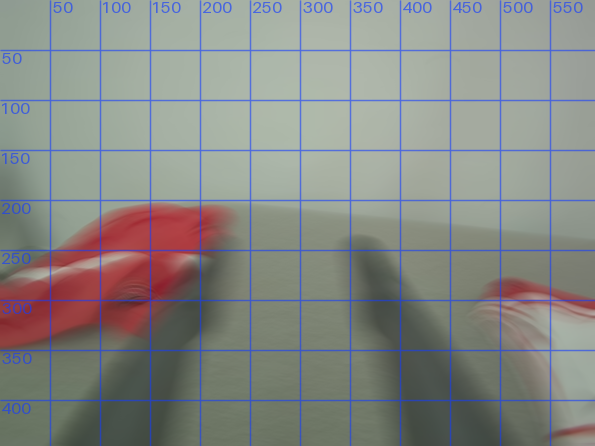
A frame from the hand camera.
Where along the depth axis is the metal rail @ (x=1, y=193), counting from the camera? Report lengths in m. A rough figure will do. 0.62
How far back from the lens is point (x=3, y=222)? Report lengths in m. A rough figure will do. 0.64
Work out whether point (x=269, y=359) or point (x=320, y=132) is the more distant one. point (x=320, y=132)
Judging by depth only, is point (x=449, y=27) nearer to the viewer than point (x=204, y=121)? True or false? true
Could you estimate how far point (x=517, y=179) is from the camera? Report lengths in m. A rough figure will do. 0.56
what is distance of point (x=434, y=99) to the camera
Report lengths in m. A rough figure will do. 0.52
